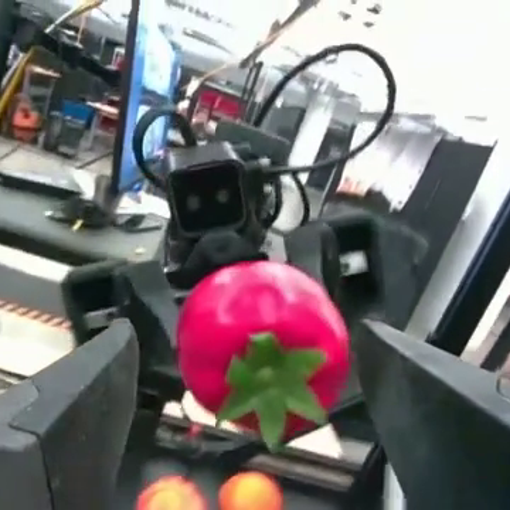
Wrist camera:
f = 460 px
[request] How far are the gripper fingertips from the tomato at (x=264, y=340)?
1: 3.5 inches 2: 1.7 inches
[reply] 2
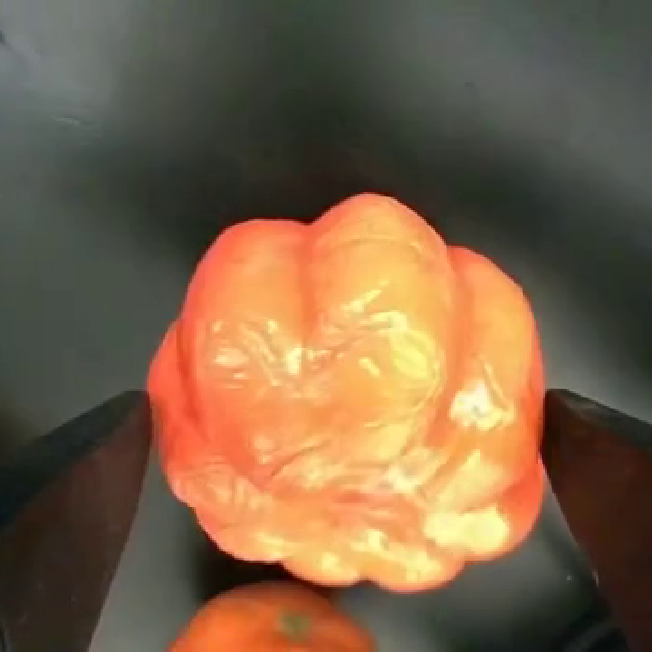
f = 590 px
[request] How far are the gripper fingertips from the ribbed red fruit at (x=352, y=417) (inches)?
[reply] 0.8 inches
